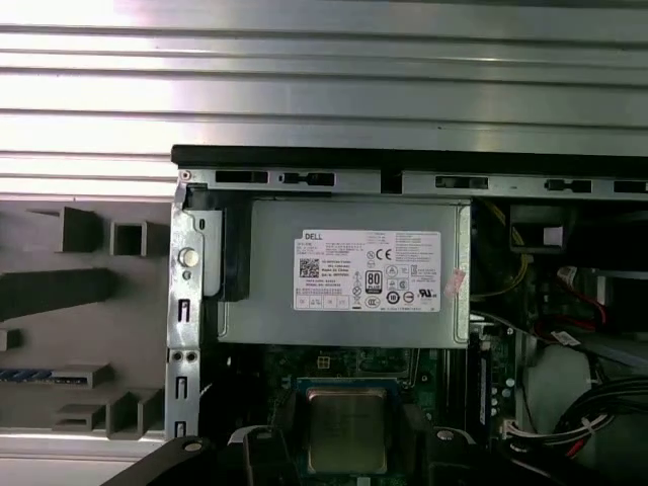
(1) narrower than 200 millimetres, the power-supply box at (x=344, y=267)?
Solution: Yes
(2) Camera-to-cpu at (x=346, y=430) range?
Solution: ~147 millimetres
(3) what length is the power-supply box at (x=344, y=267)
Solution: ~114 millimetres
(4) What distance is the power-supply box at (x=344, y=267) from the camera at?
Solution: ~212 millimetres
